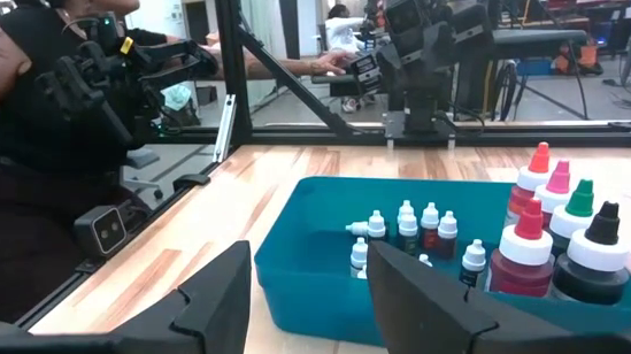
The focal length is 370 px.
Say whether the white cap @ (447, 226) is less than 600 millimeters from the pincer tips. -> Yes
how far ahead along the gripper direction is the food coloring bottle @ (590, 275)
[mm] Leave out the unit. -> 99
Would you say the food coloring bottle @ (590, 275) is left or right of the gripper? -> right
